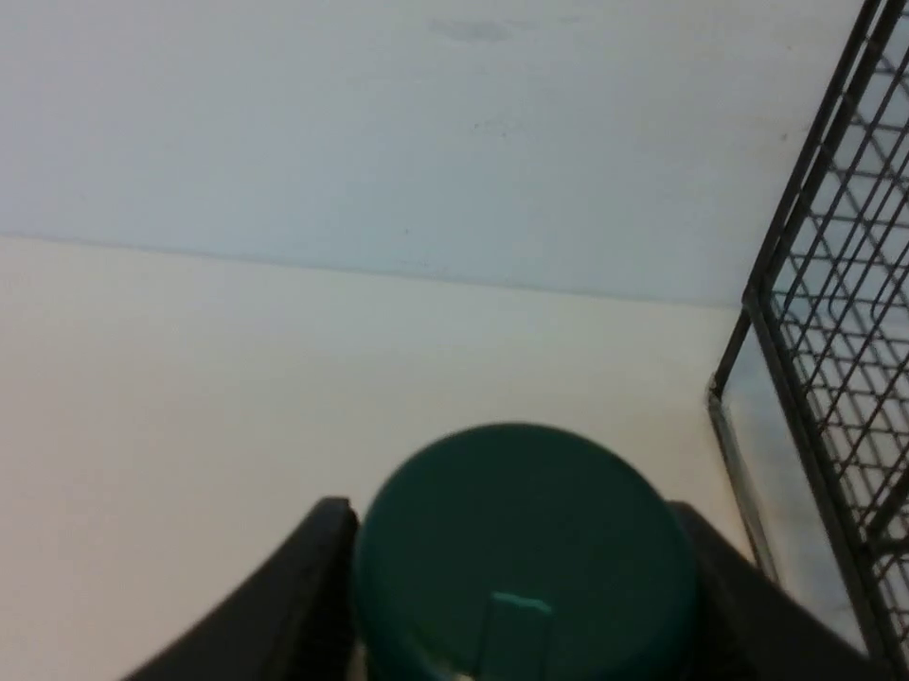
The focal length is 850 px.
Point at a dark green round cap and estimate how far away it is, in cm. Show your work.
Position in the image: (525, 566)
Edge pixels: (356, 552), (692, 552)
Apparent size = 692 - 356 = 336 px
Actual size ≈ 3.6 cm
Depth = focal length × actual size / apparent size = 850 × 3.6 / 336 = 9.1 cm
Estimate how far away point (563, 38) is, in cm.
25.0
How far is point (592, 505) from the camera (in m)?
0.10
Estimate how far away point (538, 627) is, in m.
0.08
